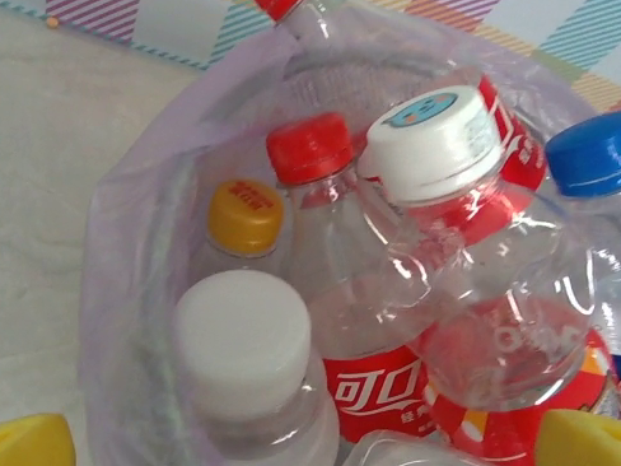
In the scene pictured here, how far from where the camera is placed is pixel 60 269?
0.395 meters

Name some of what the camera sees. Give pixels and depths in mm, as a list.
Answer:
- lavender bag (122,261): 137 mm

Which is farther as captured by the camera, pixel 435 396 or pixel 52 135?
pixel 52 135

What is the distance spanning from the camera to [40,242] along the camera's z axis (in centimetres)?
39.8

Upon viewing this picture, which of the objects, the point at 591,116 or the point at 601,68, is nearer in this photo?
the point at 591,116

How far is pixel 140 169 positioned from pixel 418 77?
13.2 centimetres

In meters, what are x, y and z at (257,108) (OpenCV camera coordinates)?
(-0.019, -0.046, 0.185)

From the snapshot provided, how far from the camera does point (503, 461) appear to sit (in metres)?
0.147

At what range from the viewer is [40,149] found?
0.436m

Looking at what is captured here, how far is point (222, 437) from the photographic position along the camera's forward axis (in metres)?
0.138

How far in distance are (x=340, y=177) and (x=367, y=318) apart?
52 mm

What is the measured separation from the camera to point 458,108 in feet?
0.397

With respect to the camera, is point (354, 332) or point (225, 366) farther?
point (354, 332)

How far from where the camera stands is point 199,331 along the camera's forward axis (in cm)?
13.1

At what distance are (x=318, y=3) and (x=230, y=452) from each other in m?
0.158

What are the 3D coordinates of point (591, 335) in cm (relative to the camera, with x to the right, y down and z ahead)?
(8.6, 3.1, 15.2)

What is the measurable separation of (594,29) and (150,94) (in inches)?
19.87

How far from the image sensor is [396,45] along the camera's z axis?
21.6cm
